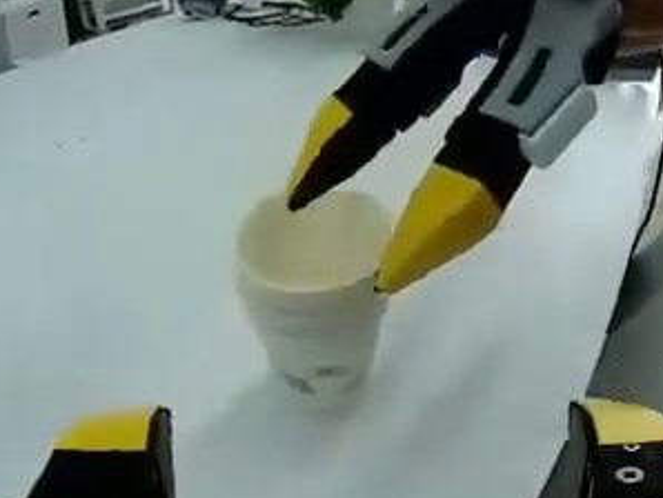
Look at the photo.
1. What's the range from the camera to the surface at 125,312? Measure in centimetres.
About 32.2 centimetres
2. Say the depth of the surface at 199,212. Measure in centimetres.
About 41.7 centimetres
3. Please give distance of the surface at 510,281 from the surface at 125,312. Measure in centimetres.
About 28.7 centimetres
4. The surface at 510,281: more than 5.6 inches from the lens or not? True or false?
True
